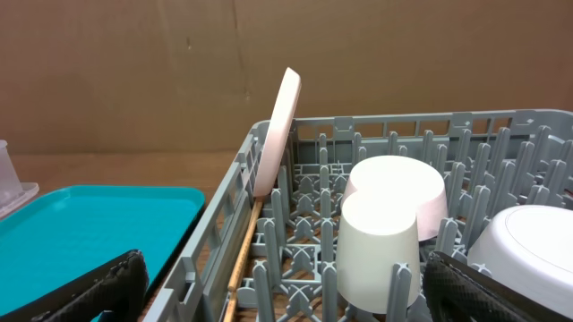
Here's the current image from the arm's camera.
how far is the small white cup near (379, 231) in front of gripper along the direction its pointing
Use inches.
About 4.1 inches

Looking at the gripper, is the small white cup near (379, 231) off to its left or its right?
Right

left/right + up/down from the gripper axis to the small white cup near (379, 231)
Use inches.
Right: 2.8 inches, down: 2.6 inches

